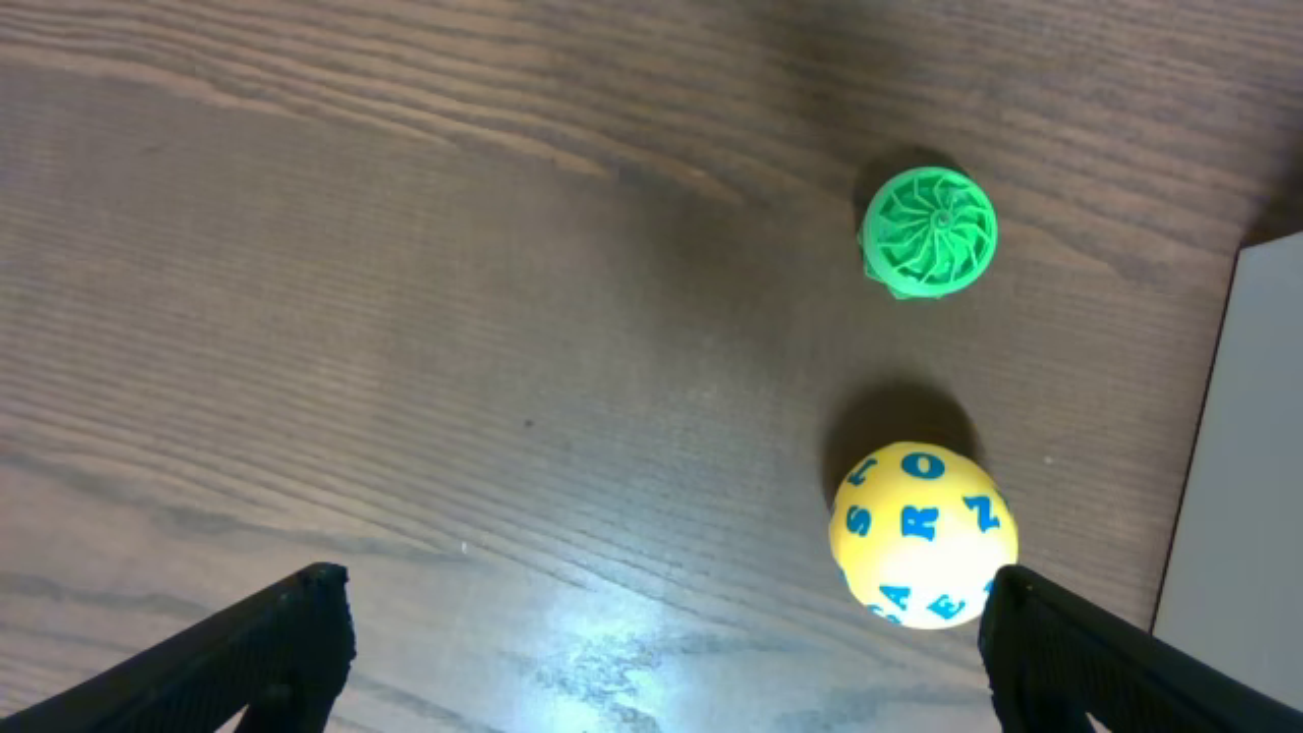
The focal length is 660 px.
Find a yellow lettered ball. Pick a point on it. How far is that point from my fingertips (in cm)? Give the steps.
Where the fingertips would meet: pixel (649, 602), depth: about 9.5 cm
Yellow lettered ball: pixel (925, 530), depth: about 21.8 cm
Forward = object depth - fingertip depth = 21.8 - 9.5 = 12.3 cm
Right of the fingertips: about 9.0 cm
Down from the fingertips: about 2.0 cm
Distance = sqrt(forward^2 + right^2 + down^2) = sqrt(12.3^2 + 9.0^2 + 2.0^2) = 15.4 cm
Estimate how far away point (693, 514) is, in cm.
28.7
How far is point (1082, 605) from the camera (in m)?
0.079
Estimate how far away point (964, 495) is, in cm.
22.1
